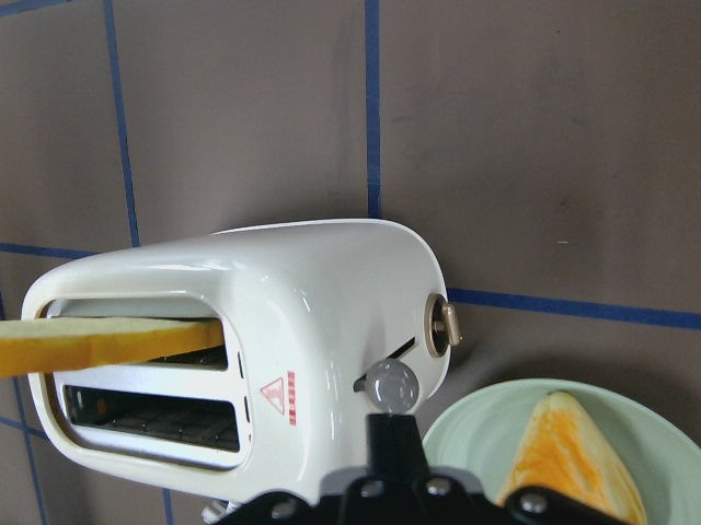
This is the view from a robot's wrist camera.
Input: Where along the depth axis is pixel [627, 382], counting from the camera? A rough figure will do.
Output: 31 centimeters from the camera.
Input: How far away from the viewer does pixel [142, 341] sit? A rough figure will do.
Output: Estimated at 22 centimeters.
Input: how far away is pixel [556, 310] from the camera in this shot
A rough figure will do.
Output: It's roughly 32 centimeters from the lens.
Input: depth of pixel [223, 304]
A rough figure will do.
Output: Roughly 23 centimeters.
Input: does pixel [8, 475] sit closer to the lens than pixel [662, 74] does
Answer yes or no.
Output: no
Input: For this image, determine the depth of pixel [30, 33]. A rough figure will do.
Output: Estimated at 48 centimeters.
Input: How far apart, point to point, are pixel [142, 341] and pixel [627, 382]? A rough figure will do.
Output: About 28 centimeters.
